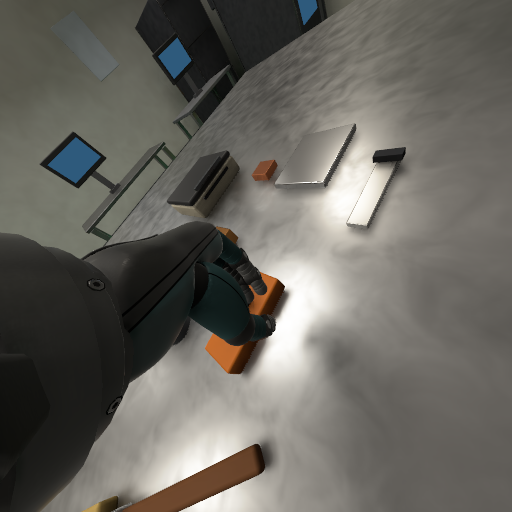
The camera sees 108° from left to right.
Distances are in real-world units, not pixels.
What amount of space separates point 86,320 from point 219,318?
6.0cm

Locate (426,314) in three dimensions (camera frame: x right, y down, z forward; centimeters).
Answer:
(17.2, 5.9, 18.7)

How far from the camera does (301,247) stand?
308 mm

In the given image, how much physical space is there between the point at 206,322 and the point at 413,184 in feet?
1.076

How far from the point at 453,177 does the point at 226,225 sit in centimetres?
39.6

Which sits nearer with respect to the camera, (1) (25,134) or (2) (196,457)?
(2) (196,457)

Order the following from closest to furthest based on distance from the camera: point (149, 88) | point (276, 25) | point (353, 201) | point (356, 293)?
point (356, 293)
point (353, 201)
point (276, 25)
point (149, 88)

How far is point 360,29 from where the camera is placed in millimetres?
627

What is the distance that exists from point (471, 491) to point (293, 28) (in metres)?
3.533

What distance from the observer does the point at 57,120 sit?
3.029 metres

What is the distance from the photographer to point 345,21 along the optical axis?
0.744 metres

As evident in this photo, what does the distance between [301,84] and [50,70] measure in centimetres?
461.1

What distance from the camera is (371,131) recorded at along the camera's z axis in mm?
358

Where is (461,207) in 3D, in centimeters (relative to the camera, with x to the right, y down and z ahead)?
(24.1, -5.7, 21.7)

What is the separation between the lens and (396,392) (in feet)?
0.562

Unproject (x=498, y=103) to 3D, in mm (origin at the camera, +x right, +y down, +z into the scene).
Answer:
(335, -211, 256)

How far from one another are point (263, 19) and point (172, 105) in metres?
2.735

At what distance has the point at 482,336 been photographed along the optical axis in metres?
0.161

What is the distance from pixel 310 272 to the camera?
277mm

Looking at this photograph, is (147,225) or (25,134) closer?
(147,225)

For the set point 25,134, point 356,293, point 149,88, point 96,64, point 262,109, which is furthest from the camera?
point 149,88

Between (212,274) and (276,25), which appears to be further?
(276,25)

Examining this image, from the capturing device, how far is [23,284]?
3.4cm
